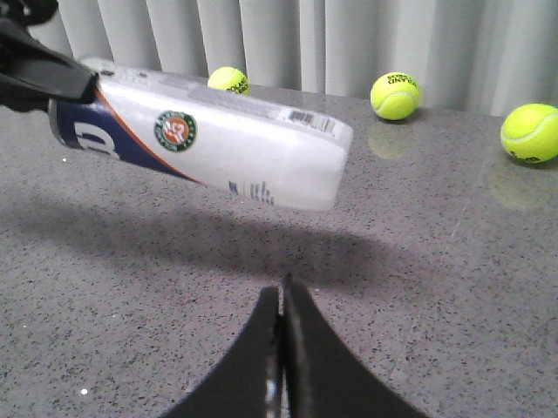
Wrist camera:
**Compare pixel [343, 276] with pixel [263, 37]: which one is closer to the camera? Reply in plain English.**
Pixel [343, 276] sits closer.

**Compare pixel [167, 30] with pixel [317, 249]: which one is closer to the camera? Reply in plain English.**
Pixel [317, 249] sits closer.

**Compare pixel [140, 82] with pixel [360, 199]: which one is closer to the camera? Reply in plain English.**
Pixel [140, 82] sits closer.

